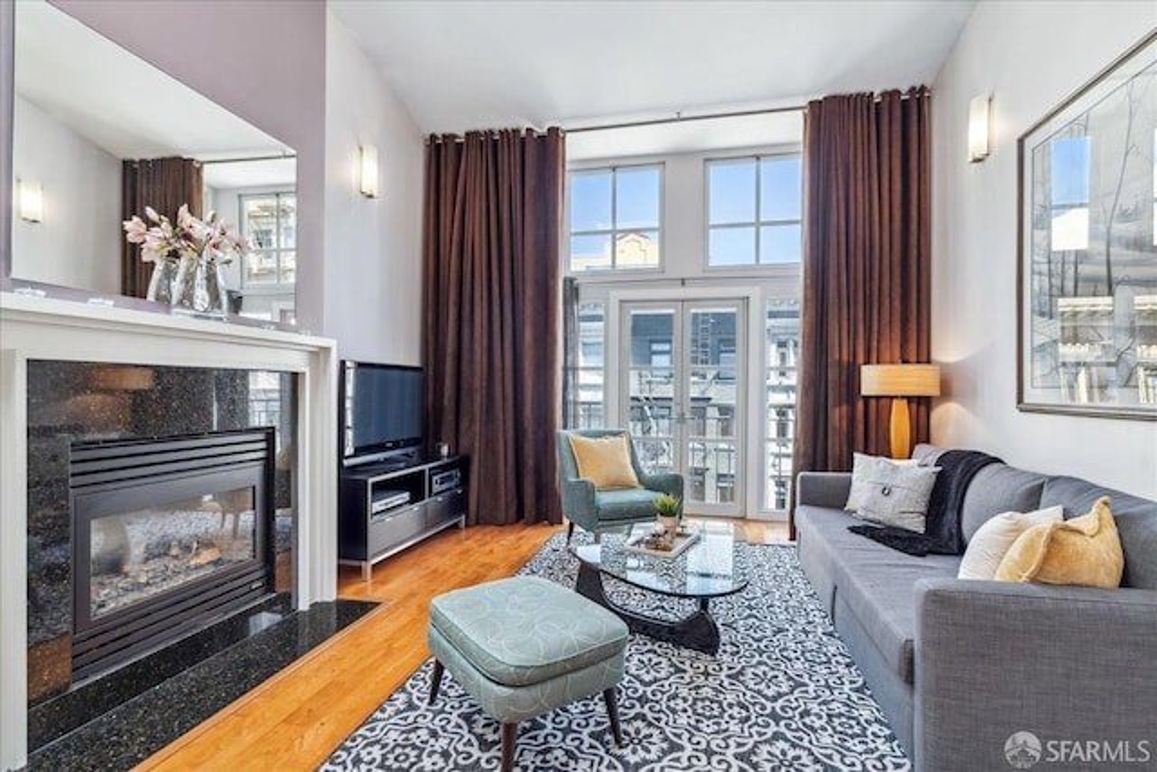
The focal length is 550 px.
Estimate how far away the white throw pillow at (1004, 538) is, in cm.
184.8
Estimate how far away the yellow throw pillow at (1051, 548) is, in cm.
157.5
